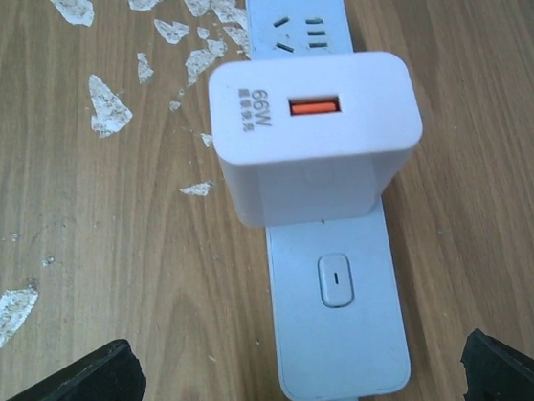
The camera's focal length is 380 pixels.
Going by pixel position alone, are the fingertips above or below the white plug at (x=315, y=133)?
Below.

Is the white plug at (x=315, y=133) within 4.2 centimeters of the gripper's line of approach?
No.

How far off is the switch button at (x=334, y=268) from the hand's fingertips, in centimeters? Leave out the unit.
4.0

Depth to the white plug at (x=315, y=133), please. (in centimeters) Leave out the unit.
8.8

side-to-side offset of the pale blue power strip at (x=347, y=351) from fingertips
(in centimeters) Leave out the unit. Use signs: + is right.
1.5

